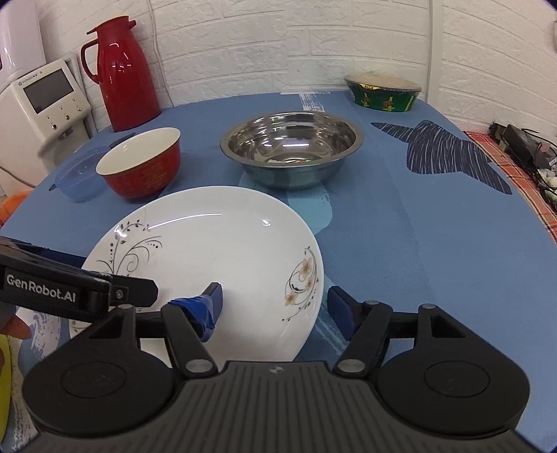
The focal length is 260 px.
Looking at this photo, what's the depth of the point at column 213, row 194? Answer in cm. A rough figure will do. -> 19
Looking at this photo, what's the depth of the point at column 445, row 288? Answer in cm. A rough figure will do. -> 16
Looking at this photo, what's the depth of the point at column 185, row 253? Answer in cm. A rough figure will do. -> 18
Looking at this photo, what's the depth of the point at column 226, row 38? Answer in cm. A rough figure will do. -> 48
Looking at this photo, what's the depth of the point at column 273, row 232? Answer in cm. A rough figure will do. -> 17
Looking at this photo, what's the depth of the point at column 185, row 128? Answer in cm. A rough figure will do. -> 44
